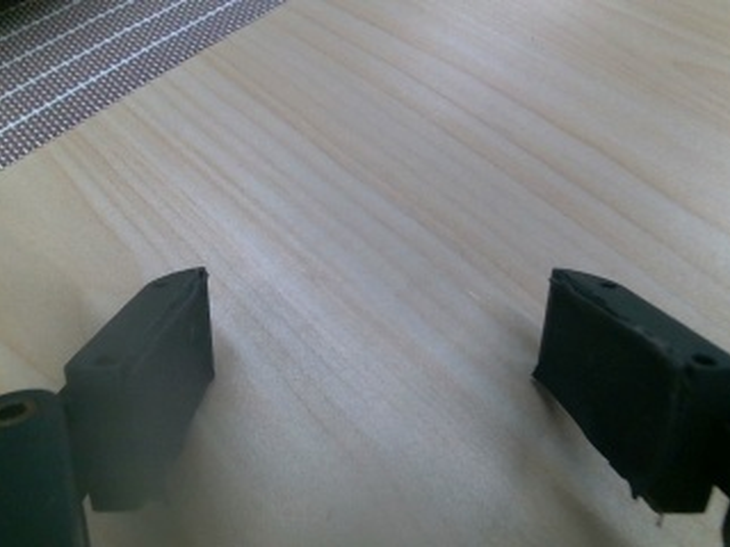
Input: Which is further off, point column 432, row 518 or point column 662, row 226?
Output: point column 662, row 226
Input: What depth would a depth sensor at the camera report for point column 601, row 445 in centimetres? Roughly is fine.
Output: 8 centimetres
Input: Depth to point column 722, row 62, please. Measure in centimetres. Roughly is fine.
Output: 16 centimetres
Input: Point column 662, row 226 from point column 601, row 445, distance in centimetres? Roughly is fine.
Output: 7 centimetres
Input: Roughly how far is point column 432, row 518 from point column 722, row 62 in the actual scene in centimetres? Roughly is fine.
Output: 16 centimetres
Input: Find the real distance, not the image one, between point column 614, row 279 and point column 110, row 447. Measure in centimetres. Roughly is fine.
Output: 11 centimetres
